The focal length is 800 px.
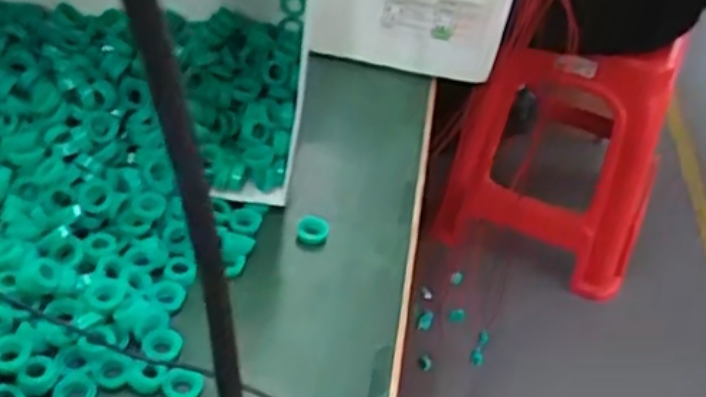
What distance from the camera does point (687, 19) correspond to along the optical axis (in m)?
1.184

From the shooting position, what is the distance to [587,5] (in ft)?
3.502

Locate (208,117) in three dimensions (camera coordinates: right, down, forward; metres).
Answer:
(-0.105, -0.059, 0.586)

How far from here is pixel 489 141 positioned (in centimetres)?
129.0

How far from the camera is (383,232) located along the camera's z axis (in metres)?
0.593

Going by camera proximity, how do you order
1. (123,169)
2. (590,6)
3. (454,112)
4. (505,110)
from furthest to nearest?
(505,110) > (590,6) > (454,112) > (123,169)

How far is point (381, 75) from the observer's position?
73.9cm

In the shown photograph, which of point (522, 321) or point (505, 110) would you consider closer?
point (505, 110)

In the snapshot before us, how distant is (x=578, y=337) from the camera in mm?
1500

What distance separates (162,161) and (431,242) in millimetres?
865

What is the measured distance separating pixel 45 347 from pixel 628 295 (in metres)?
1.260

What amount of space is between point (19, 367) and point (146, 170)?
0.168 m

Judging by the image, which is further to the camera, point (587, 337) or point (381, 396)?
point (587, 337)

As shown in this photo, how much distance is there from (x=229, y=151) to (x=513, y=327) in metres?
0.974

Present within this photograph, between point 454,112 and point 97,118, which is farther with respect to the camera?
point 454,112

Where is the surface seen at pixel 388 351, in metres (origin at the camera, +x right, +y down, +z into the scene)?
(0.022, 0.098, 0.508)

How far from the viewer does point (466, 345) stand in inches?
55.01

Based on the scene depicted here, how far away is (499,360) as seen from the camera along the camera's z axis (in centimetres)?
144.2

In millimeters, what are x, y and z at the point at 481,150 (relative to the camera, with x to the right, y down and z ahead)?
(208, -78, 1284)

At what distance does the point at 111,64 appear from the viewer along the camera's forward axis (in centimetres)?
58.9

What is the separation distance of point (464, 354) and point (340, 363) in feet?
3.080

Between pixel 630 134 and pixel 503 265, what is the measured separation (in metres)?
0.310

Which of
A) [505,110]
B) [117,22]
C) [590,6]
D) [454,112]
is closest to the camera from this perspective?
[117,22]
